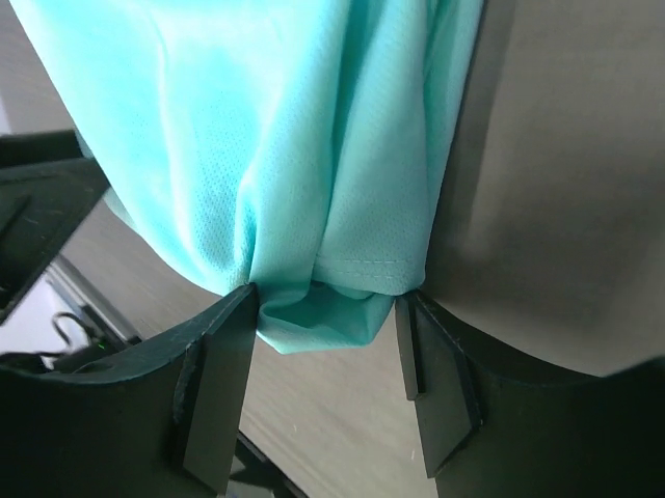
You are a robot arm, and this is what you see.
closer to camera: the spot at pixel [623, 27] or the spot at pixel [42, 319]?
(A) the spot at pixel [42, 319]
(B) the spot at pixel [623, 27]
(B)
Depth estimate for the spot at pixel [482, 85], please.
(A) 11.5 cm
(B) 23.9 cm
(A)
the depth at the spot at pixel [62, 357]?
(A) 7.2 cm
(B) 24.9 cm
(C) 46.3 cm
(D) 13.4 cm
(C)
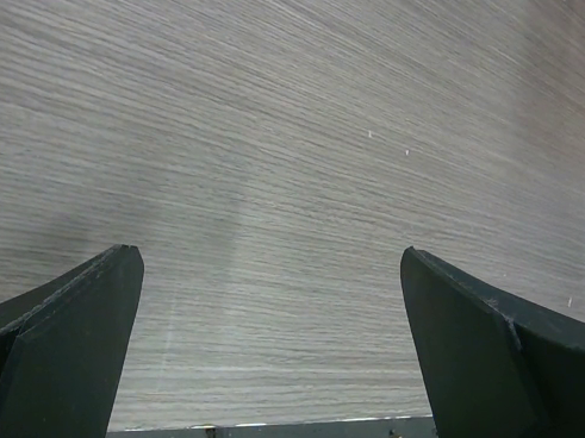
closer to camera: the spot at pixel [238, 74] or the spot at pixel [391, 400]?
(A) the spot at pixel [391, 400]
(B) the spot at pixel [238, 74]
(B)
Depth estimate for the spot at pixel [520, 432], please.
(A) 13.4 cm
(B) 8.0 cm
(B)
the depth at the spot at pixel [504, 432]?
(A) 2.1 cm
(B) 8.6 cm
(C) 5.4 cm
(D) 3.4 cm
(B)
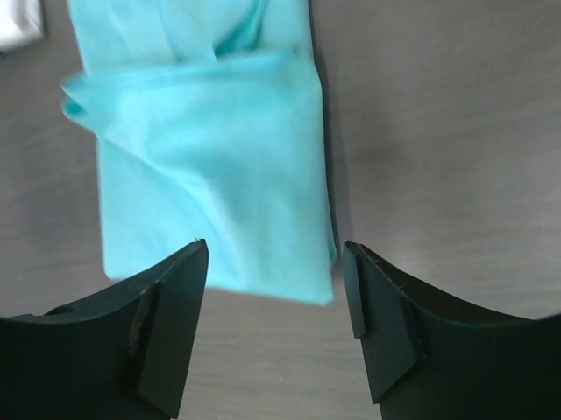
closer to camera: the spot at pixel [485, 284] or the spot at pixel [175, 58]?
(A) the spot at pixel [485, 284]
(B) the spot at pixel [175, 58]
(A)
Depth estimate for the spot at pixel [397, 157], please.
(A) 22.5 cm
(B) 13.4 cm
(C) 37.9 cm
(A)
the depth at the spot at pixel [377, 288]?
(A) 10.2 cm
(B) 6.5 cm
(A)
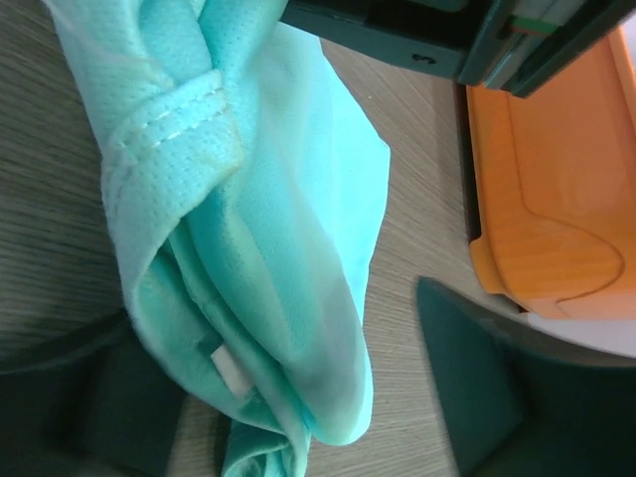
closer to camera: the spot at pixel [500, 283] or the spot at pixel [402, 262]?
(A) the spot at pixel [402, 262]
(B) the spot at pixel [500, 283]
(A)
Depth estimate for the spot at pixel [418, 34], please.
(A) 7.6 cm
(B) 11.1 cm
(C) 16.1 cm
(A)
the depth at the spot at pixel [21, 247]?
(A) 11.3 cm
(B) 4.6 cm
(C) 7.2 cm
(A)
